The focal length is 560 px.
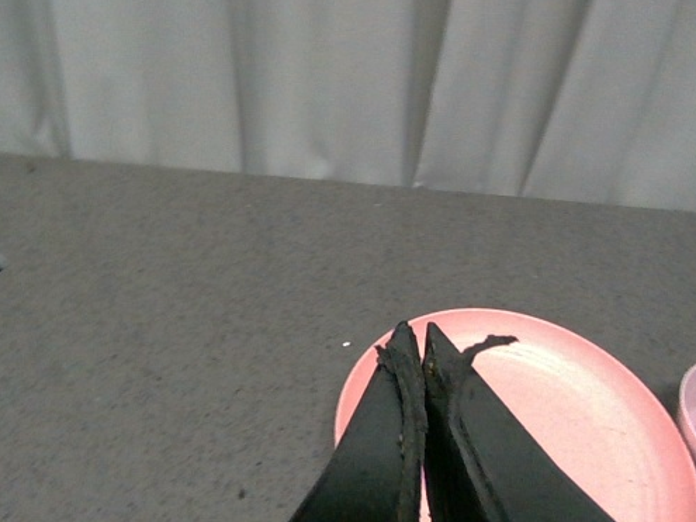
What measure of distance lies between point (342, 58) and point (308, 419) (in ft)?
1.180

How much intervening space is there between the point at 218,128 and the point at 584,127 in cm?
39.7

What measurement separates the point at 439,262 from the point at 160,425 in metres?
0.292

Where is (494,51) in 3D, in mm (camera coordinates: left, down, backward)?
(-143, -205, -537)

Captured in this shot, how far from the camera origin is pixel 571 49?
0.538 metres

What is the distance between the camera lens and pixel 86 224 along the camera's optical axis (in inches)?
22.44

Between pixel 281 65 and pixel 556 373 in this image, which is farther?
pixel 281 65

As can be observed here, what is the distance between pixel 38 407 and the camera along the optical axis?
15.59 inches

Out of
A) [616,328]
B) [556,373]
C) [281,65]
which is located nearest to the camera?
[556,373]

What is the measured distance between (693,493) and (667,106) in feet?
1.316

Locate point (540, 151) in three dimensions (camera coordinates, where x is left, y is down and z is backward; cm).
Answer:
(-21.0, -12.0, -60.4)

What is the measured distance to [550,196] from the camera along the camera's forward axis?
25.51 inches

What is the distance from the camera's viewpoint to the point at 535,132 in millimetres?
601

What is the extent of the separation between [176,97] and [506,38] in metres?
0.352

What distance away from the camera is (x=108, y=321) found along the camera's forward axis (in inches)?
18.30

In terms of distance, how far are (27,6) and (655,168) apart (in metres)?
0.700

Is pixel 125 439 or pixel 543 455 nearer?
pixel 543 455

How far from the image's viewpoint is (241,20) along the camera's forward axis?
0.561 metres

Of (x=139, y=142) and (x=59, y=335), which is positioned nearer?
(x=59, y=335)

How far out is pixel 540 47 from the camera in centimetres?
54.3

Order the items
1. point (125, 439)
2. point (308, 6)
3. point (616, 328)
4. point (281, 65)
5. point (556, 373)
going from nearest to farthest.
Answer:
1. point (125, 439)
2. point (556, 373)
3. point (616, 328)
4. point (308, 6)
5. point (281, 65)

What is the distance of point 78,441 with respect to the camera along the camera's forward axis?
376 mm

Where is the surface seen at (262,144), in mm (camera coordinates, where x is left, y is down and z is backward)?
(99, -135, -647)
